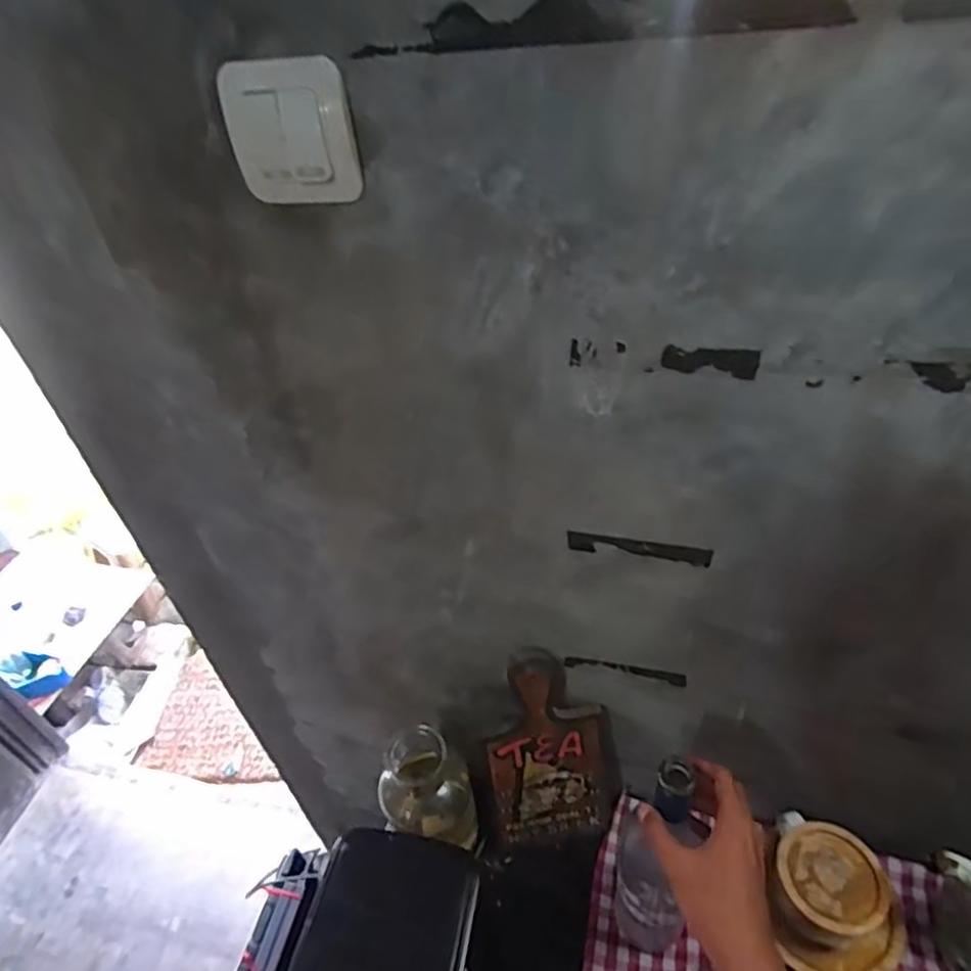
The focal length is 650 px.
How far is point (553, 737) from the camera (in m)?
0.721
